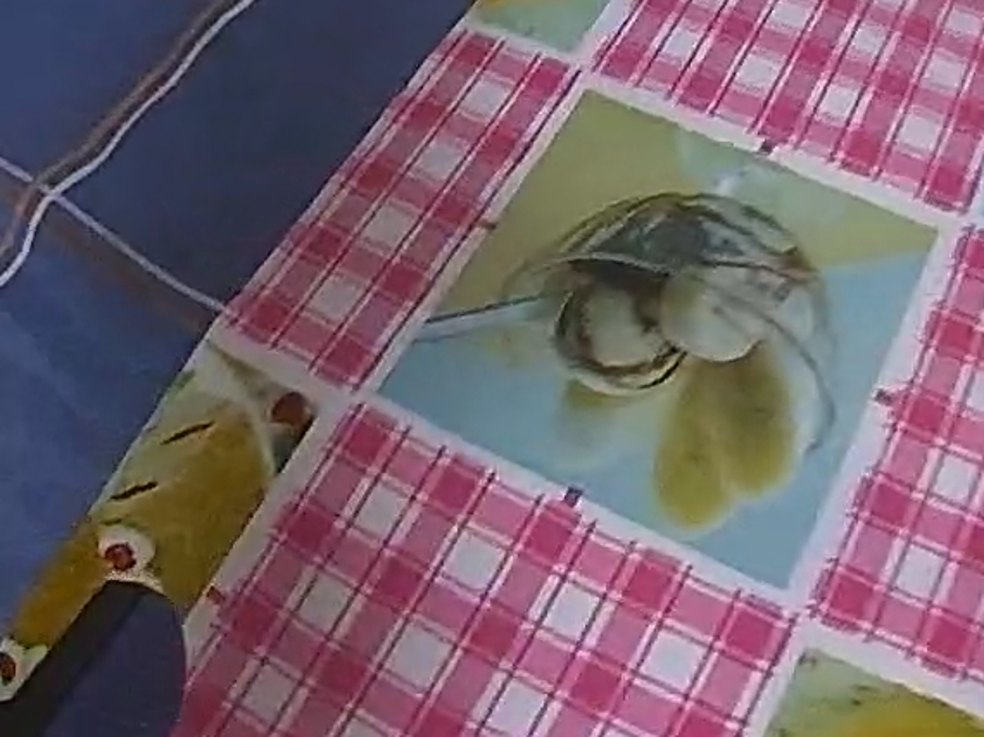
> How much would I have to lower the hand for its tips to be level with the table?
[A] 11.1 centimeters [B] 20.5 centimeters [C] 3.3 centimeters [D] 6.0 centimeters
A
